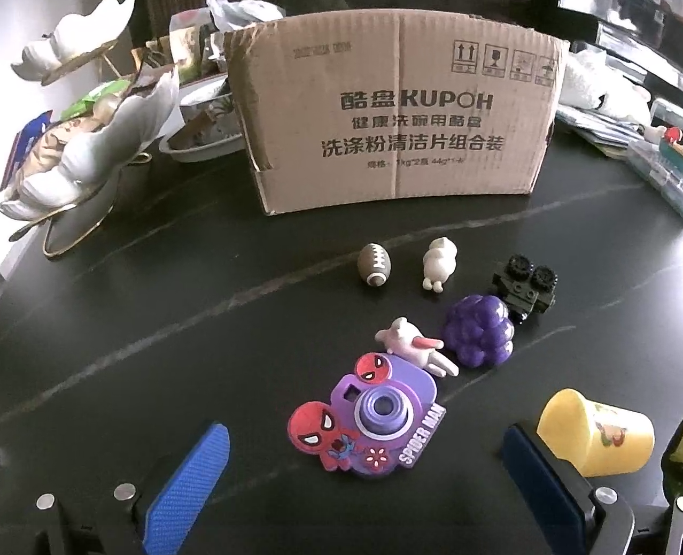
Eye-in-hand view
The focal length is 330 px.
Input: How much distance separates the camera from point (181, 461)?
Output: 7.6 cm.
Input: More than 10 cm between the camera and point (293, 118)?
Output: Yep.
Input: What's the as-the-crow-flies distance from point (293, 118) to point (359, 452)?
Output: 19.6 cm.
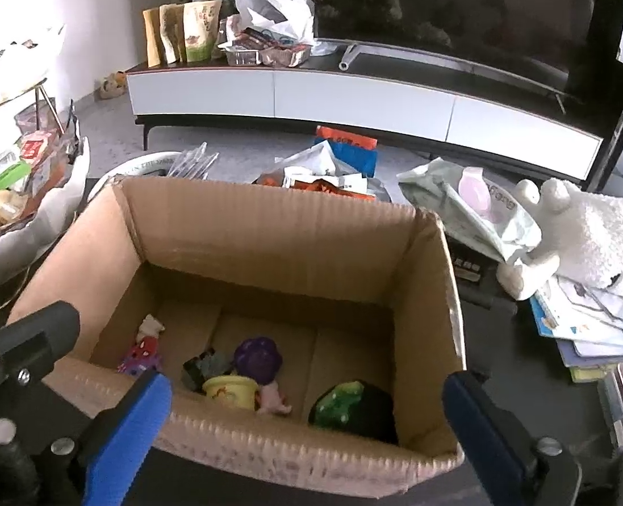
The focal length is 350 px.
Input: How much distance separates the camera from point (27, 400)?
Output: 23.9 cm.
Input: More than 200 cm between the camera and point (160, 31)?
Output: Nope.
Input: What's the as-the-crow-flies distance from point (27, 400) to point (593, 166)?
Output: 170.6 cm.
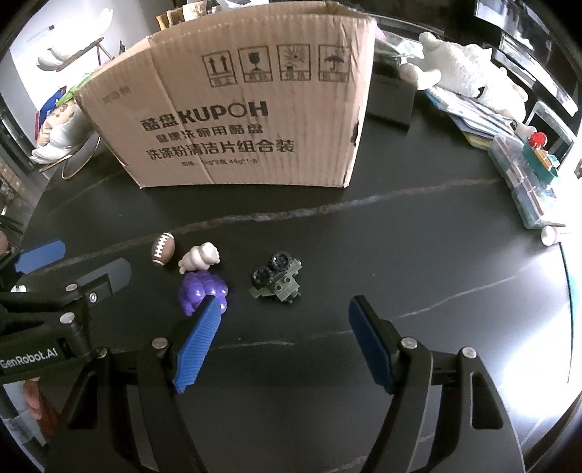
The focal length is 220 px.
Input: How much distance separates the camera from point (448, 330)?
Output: 13.6 cm.
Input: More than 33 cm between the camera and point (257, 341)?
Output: Nope.
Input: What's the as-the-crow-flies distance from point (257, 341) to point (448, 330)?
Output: 15.5 cm.
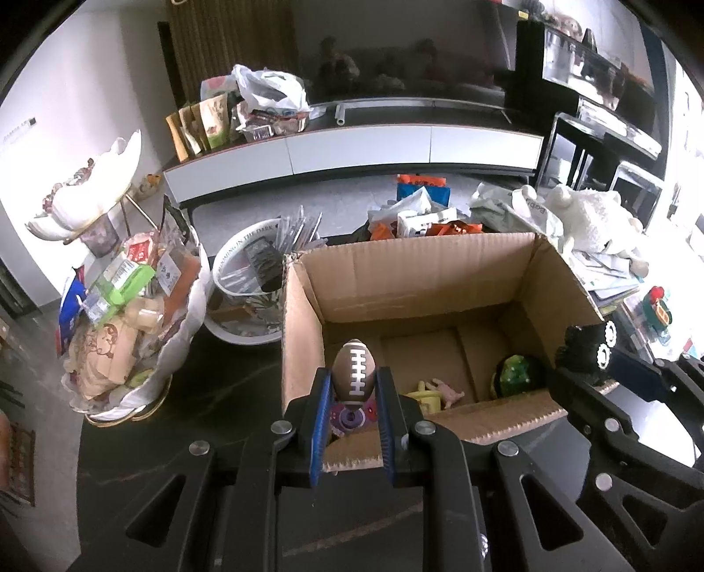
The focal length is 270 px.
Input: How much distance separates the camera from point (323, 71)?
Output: 101.3 cm.
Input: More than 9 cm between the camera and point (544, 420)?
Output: Yep.
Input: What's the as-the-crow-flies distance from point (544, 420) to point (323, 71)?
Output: 157.4 cm.
